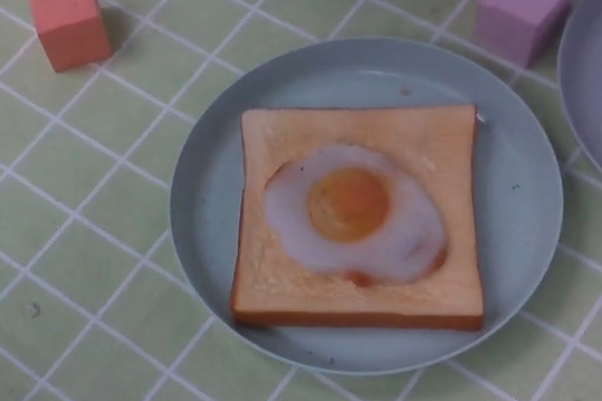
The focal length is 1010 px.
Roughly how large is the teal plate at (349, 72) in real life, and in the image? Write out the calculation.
Actual span ≈ 18.9 cm
Edges: (170, 206), (562, 206)
Span in pixels = 562 - 170 = 392 px
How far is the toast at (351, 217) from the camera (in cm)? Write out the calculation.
Actual span ≈ 11.2 cm
Edges: (240, 217), (474, 217)
Span in pixels = 474 - 240 = 234 px
Depth = focal length * actual span / span in pixels = 1010 * 11.2 / 234 = 48.3 cm
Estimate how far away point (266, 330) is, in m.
0.487
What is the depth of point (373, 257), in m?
0.471
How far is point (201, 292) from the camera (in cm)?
48.9
